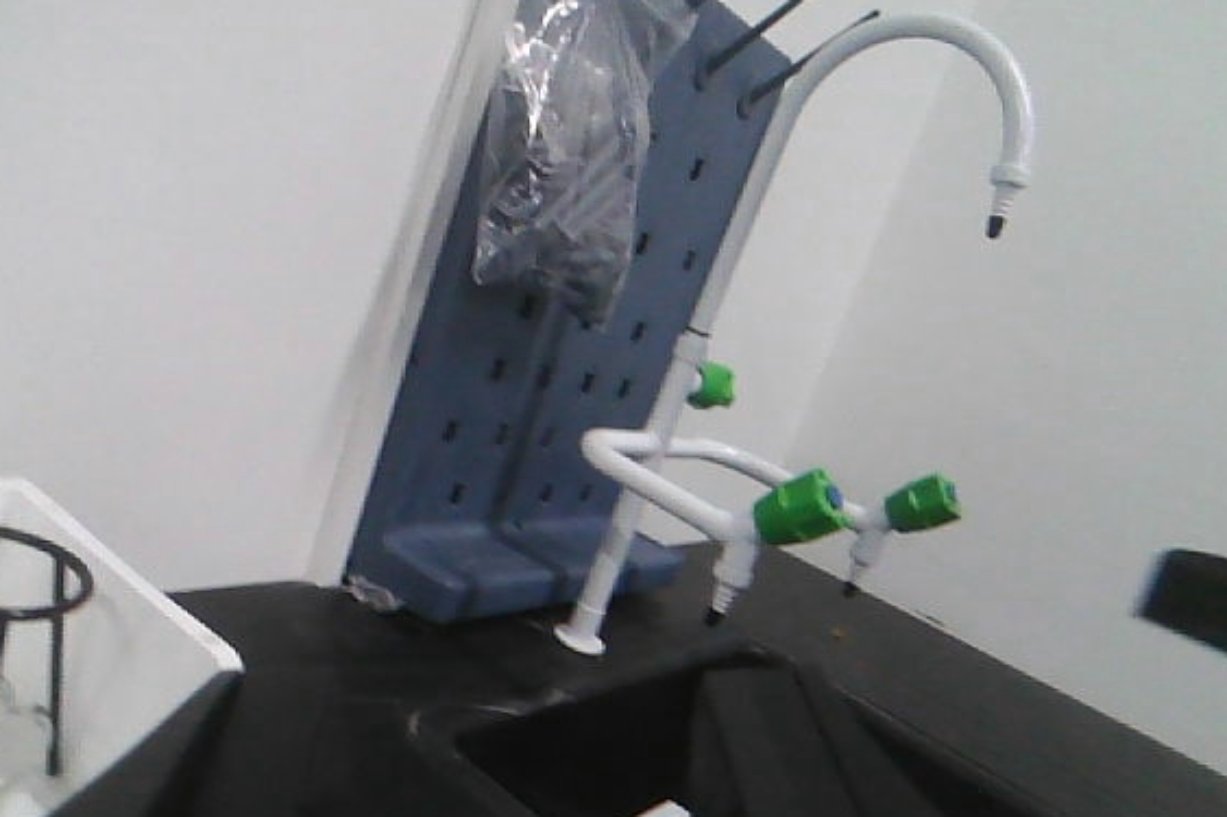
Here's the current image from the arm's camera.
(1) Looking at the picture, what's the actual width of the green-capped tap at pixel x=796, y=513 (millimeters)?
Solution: 38mm
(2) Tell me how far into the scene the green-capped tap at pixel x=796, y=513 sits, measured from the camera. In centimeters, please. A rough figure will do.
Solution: 67cm
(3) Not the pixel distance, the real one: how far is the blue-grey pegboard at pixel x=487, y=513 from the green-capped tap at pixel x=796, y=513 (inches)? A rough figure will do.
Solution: 14in
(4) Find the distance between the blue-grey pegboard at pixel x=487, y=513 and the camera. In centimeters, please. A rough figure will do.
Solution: 96cm
